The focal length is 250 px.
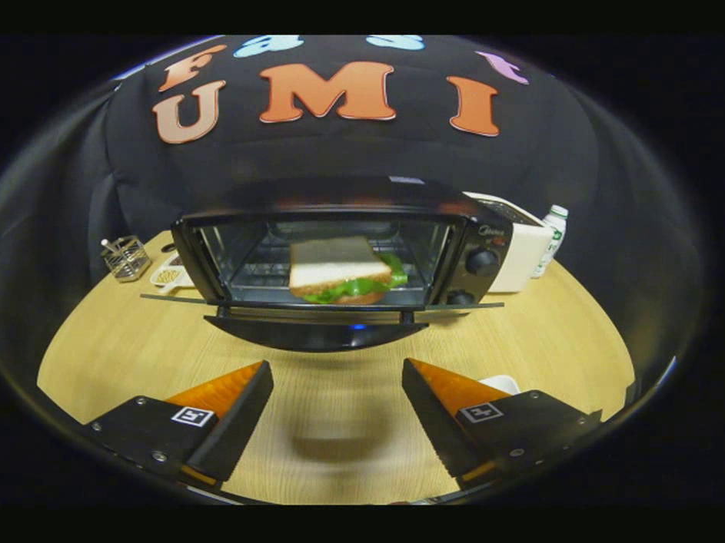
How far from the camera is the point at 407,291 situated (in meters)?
0.32

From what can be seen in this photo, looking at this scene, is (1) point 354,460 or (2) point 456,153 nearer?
(1) point 354,460

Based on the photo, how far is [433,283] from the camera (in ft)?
0.97

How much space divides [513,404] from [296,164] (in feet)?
2.49

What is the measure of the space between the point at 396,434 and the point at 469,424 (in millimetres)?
191

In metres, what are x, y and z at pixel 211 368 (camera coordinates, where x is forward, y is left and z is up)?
(0.258, 0.193, -0.143)

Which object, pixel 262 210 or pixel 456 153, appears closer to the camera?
pixel 262 210

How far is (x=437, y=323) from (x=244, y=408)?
1.013 ft

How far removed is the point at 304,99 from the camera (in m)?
0.52

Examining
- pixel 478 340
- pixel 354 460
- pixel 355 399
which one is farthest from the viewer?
pixel 478 340

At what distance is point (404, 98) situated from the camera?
518mm

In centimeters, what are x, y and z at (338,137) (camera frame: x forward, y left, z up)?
(60.4, 5.6, 43.0)

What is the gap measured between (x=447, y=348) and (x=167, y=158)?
991 mm

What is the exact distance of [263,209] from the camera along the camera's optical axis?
0.23 m

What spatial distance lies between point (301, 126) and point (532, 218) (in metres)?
0.62

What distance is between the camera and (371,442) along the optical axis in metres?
0.20

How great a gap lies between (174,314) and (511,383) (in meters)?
0.51

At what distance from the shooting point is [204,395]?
0.09 meters

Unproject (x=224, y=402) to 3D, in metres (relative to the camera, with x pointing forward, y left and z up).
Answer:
(0.084, 0.059, -0.066)

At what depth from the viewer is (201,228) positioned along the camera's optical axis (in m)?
0.23

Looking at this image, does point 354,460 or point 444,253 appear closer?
point 354,460

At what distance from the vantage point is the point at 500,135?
1.855 feet

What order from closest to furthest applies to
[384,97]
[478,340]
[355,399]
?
[355,399] < [478,340] < [384,97]
